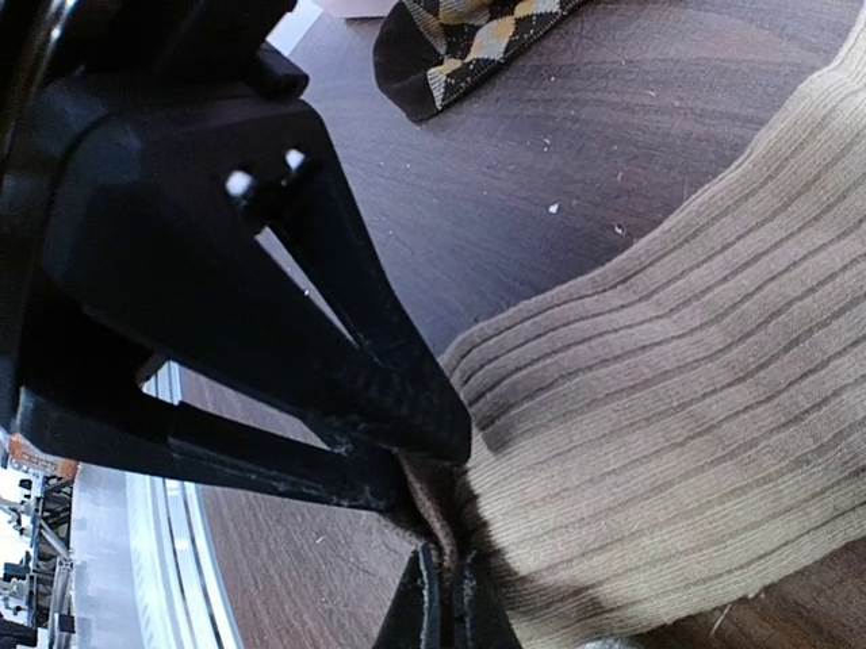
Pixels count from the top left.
- To touch the tan ribbed sock seen at <669, 406>, would the camera have to travel farther than the dark brown argyle sock seen at <437, 47> is from it?
- No.
- Which direction, as seen by the camera, would carry the dark brown argyle sock seen at <437, 47> toward the tan ribbed sock seen at <669, 406> rather than away from it: right or left?
- Right.
- Of the tan ribbed sock seen at <669, 406> or the dark brown argyle sock seen at <437, 47>, which one would someone be wrong to call the one on the right in this photo?
- The dark brown argyle sock.
- With depth measured from the camera, does `depth(the tan ribbed sock seen at <669, 406>) > depth(the dark brown argyle sock seen at <437, 47>)` hold?
- No.
- If the picture were flipped upside down, would the tan ribbed sock seen at <669, 406> be below the dark brown argyle sock seen at <437, 47>?
- No.
